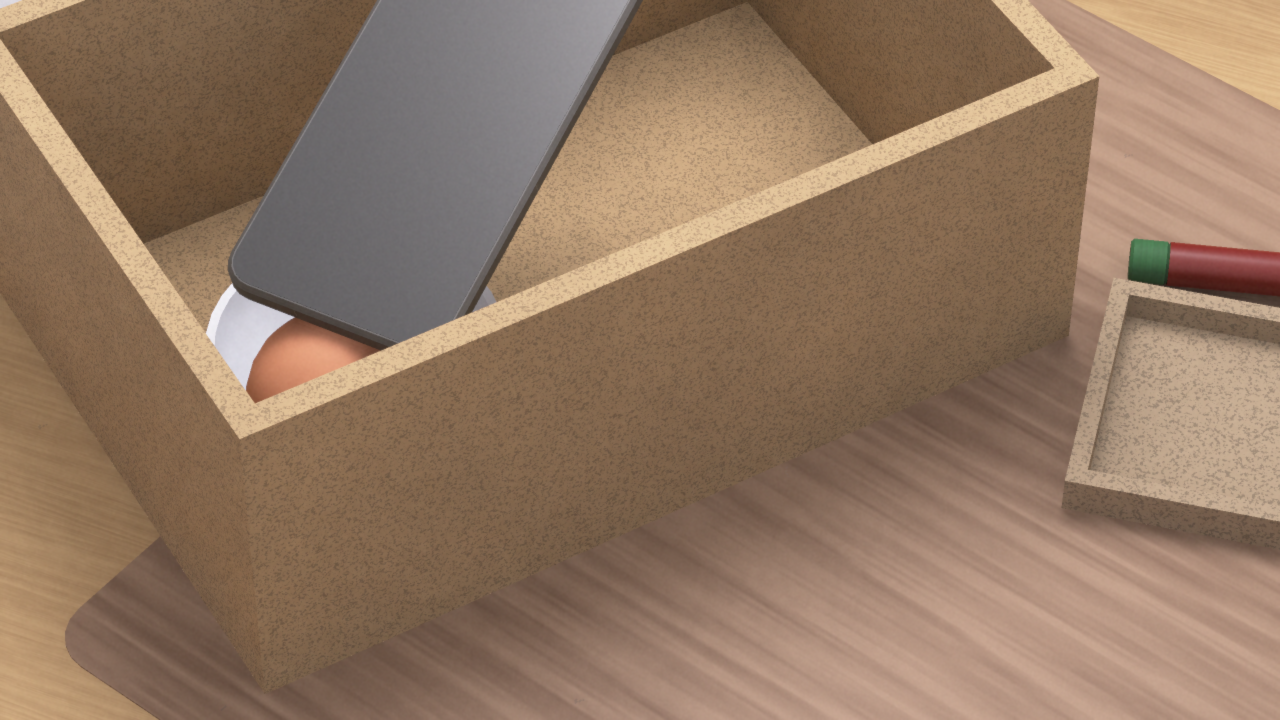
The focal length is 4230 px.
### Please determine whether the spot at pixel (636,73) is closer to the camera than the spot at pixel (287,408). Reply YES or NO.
NO.

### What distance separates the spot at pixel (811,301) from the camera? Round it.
Around 132 cm.

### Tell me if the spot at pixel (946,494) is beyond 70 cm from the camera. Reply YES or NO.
YES.

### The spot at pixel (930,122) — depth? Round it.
Around 131 cm.

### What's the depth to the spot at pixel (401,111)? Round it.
Around 132 cm.

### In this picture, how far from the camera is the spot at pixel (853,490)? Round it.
Around 136 cm.

